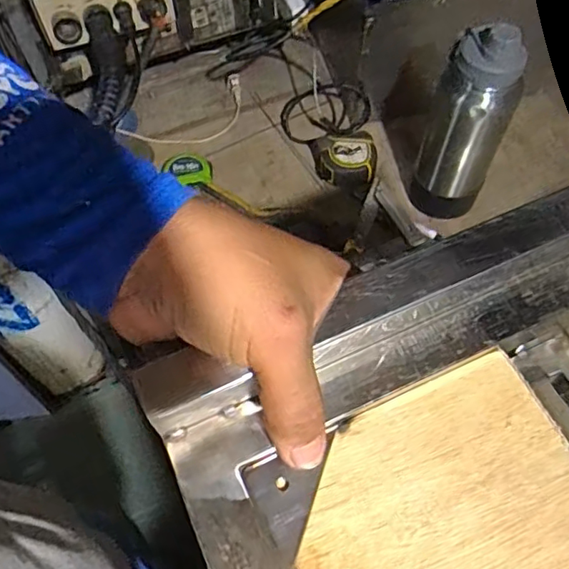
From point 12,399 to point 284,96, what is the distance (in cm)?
101.5

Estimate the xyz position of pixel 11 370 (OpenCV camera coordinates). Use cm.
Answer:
(-64.7, 20.4, 133.8)

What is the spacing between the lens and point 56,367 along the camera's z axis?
137.8cm

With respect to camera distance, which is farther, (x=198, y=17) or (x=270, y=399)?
(x=198, y=17)

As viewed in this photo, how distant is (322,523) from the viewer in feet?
0.76

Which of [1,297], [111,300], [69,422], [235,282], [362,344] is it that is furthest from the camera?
[69,422]

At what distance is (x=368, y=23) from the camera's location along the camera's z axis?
2.337ft

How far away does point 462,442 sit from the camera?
0.811ft

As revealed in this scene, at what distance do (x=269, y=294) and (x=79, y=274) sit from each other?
77mm

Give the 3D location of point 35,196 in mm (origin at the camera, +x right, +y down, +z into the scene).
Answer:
(-92, -33, 208)

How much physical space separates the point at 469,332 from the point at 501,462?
59 mm

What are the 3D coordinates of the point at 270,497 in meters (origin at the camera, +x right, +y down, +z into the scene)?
(-0.006, 0.089, 0.235)

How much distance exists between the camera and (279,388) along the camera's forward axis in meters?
0.21

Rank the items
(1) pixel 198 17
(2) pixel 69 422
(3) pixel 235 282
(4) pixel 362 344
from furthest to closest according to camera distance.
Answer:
(2) pixel 69 422
(1) pixel 198 17
(4) pixel 362 344
(3) pixel 235 282

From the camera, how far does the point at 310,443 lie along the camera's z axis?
0.23 m

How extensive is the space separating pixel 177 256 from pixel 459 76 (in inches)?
20.61

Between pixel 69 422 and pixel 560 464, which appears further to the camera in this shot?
pixel 69 422

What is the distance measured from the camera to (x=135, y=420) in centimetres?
144.1

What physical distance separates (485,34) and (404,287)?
0.45 meters

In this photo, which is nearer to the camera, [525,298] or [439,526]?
[439,526]

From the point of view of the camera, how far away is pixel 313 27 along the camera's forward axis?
35.26 inches

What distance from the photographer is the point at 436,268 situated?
0.838ft
